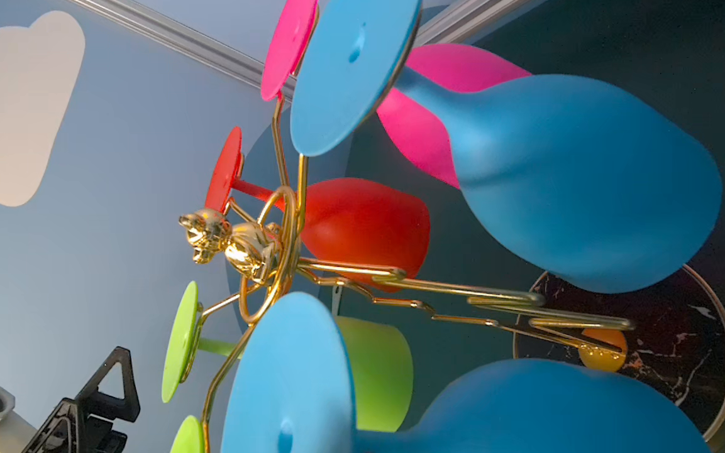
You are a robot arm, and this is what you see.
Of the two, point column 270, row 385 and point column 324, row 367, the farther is point column 270, row 385.
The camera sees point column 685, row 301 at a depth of 0.31 m.
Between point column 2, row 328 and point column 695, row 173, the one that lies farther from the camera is point column 2, row 328.
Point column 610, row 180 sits 0.17 m from the camera.
